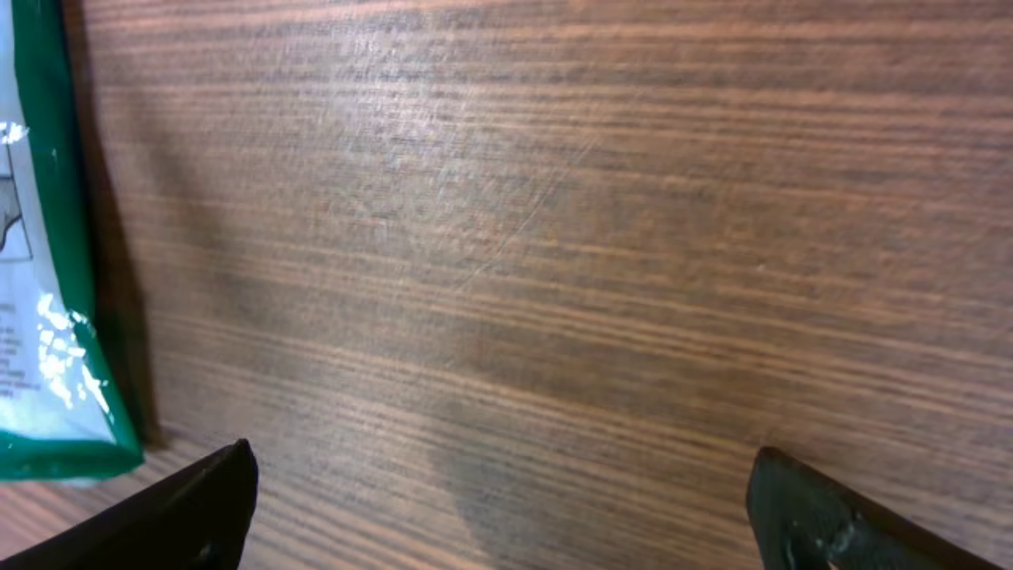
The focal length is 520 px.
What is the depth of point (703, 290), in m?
0.097
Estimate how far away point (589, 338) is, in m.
0.106
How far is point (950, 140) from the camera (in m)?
0.080
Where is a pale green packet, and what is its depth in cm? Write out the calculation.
Location: (68, 437)
Edge pixels: (71, 87), (71, 478)
Size in pixels = 478 - 87 = 391 px
True size ~ 12.2 cm
Distance = focal length * true size / size in pixels = 520 * 12.2 / 391 = 16.2 cm
